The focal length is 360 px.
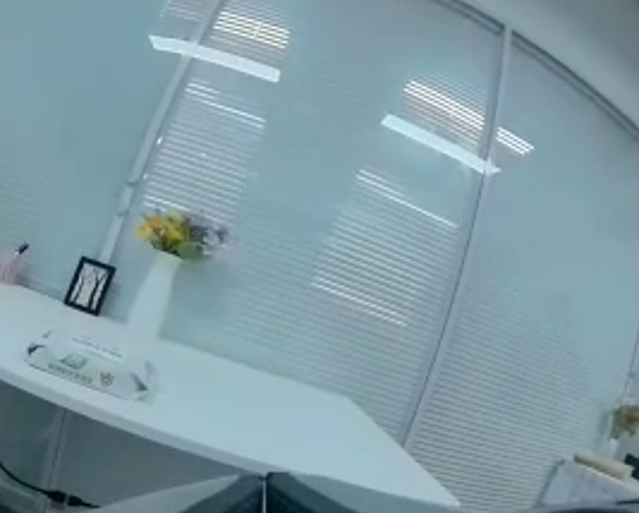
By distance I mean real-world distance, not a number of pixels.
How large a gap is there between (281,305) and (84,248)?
64.2cm

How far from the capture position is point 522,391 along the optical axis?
4.204 ft

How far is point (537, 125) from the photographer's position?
4.689ft

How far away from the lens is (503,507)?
4.019ft

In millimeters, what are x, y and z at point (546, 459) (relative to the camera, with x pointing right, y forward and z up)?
(1006, 1297, -823)

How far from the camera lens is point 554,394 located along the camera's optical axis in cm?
132.4

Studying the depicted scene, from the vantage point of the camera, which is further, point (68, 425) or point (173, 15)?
point (173, 15)

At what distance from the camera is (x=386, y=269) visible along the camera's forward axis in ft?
3.91

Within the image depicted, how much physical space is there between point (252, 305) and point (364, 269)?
38.0 cm

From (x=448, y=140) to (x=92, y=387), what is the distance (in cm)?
133.6

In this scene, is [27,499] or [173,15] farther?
[173,15]

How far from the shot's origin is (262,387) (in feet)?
2.77

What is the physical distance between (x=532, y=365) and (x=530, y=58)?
4.321ft

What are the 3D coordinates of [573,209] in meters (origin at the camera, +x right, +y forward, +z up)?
(1.086, 1.432, 0.222)

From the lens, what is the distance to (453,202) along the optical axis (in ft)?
4.20

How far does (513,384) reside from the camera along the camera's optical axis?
1271 mm

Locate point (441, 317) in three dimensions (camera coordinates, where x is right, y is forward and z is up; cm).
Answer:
(42.4, 122.0, -20.3)

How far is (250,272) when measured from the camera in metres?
1.09

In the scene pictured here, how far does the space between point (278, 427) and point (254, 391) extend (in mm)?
205

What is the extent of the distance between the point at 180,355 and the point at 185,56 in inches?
38.84
